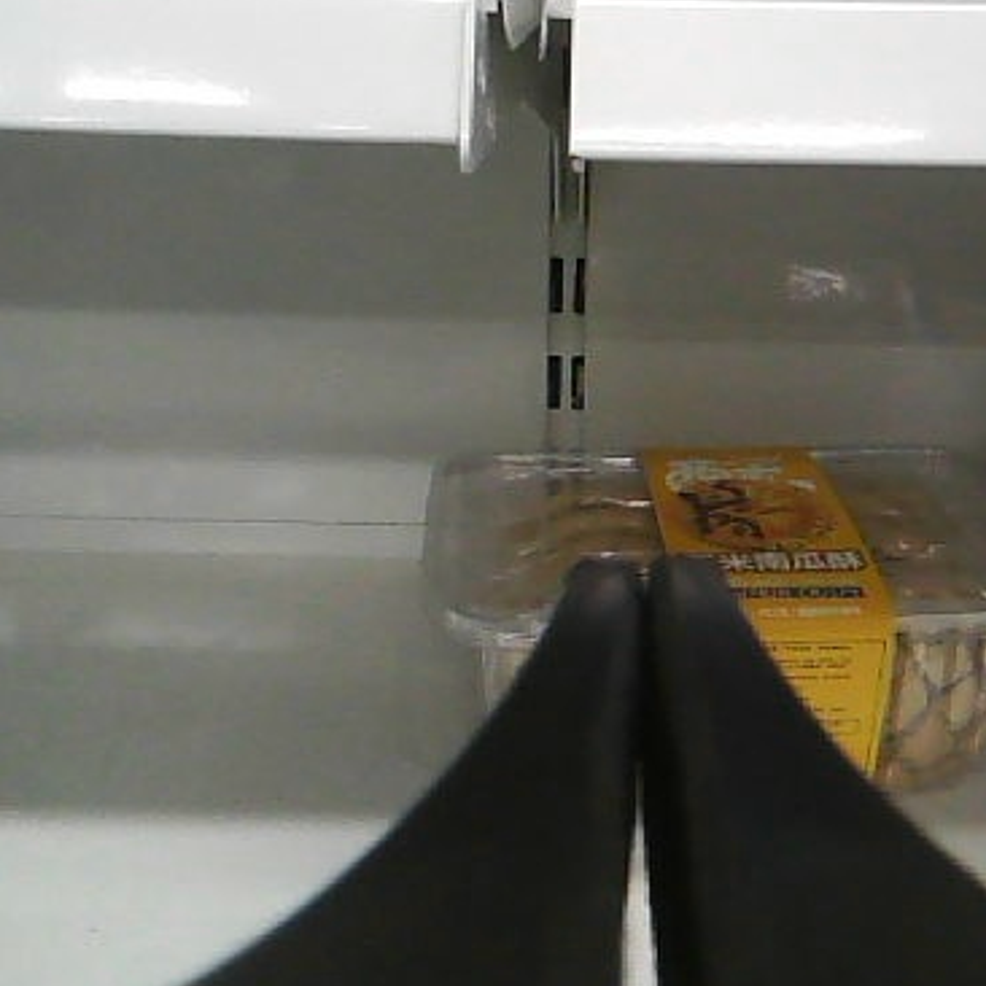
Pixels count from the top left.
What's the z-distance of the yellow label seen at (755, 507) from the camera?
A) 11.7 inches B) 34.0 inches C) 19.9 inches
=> C
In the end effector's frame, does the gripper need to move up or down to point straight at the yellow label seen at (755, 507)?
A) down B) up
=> A
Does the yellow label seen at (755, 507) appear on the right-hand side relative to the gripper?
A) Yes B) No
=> A
